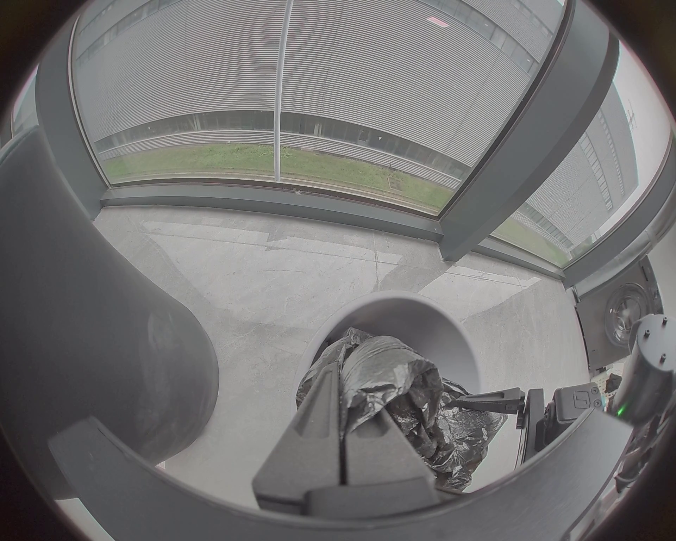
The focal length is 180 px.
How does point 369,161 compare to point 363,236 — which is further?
point 363,236

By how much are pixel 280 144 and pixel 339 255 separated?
0.355 m

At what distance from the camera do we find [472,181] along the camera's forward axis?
0.462m

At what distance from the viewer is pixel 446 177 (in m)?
0.493

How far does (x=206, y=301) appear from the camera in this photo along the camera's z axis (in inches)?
14.65

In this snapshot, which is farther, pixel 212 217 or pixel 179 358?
pixel 212 217

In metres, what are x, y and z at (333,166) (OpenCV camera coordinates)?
(-0.014, -0.310, 0.491)

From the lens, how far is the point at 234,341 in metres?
0.347

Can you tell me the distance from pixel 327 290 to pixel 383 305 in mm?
260

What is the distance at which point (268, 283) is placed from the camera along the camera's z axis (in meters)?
0.431

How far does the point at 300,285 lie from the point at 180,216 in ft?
1.544

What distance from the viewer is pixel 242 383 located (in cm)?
30.8

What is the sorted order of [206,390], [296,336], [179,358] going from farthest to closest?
[296,336] > [206,390] > [179,358]

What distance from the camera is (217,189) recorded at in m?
0.490

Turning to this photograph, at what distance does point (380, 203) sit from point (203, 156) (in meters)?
0.597

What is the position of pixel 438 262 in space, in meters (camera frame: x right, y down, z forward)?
(0.348, -0.031, 0.587)

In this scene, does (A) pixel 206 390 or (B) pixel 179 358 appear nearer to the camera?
(B) pixel 179 358

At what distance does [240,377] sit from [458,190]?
0.805 meters

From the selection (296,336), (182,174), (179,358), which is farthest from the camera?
(182,174)

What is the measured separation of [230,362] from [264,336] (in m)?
0.093

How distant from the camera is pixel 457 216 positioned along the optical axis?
0.533 m

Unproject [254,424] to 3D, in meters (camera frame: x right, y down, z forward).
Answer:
(-0.163, 0.298, 0.273)

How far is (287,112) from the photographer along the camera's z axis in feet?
1.162
